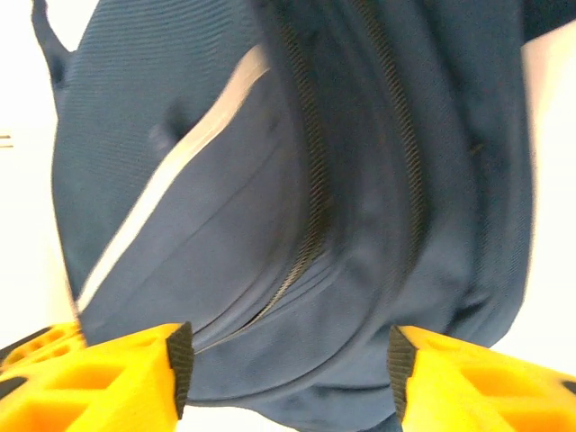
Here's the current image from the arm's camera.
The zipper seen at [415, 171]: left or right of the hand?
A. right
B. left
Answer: A
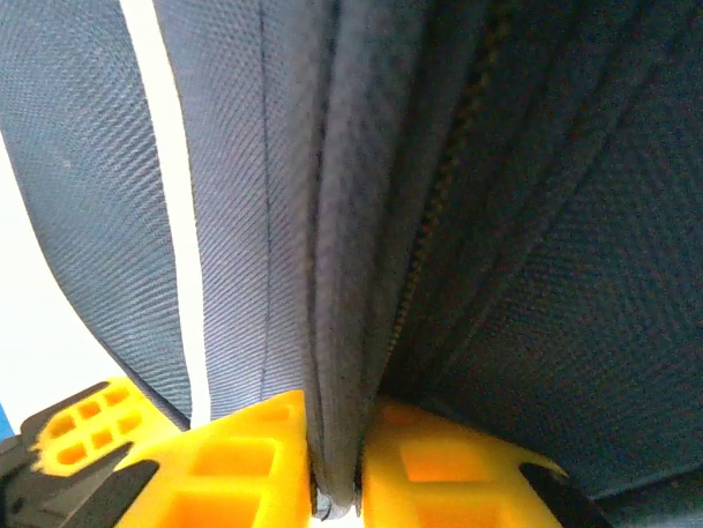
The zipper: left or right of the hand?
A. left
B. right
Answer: B
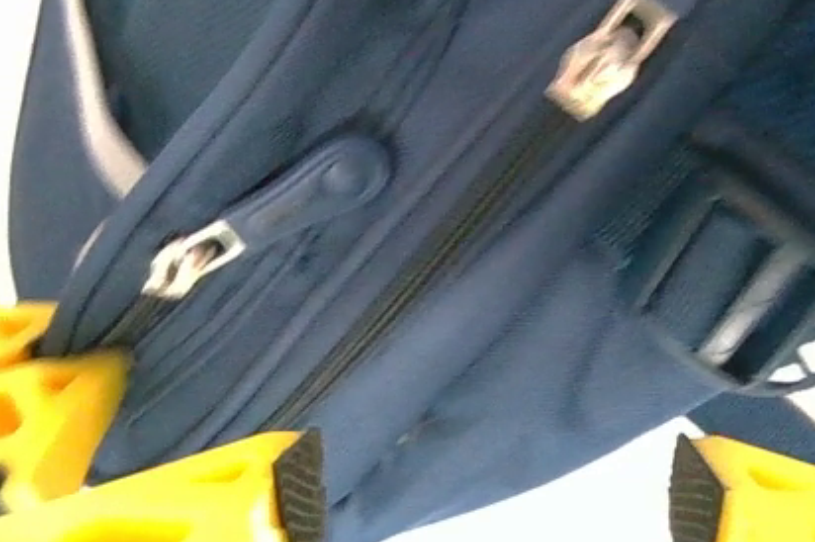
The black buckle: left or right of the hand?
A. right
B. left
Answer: A
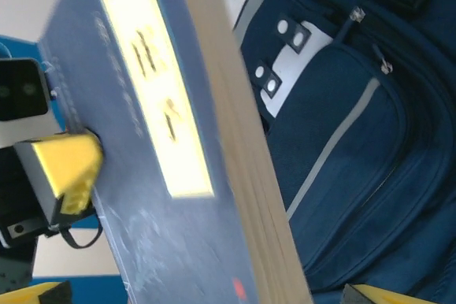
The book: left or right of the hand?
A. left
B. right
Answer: A
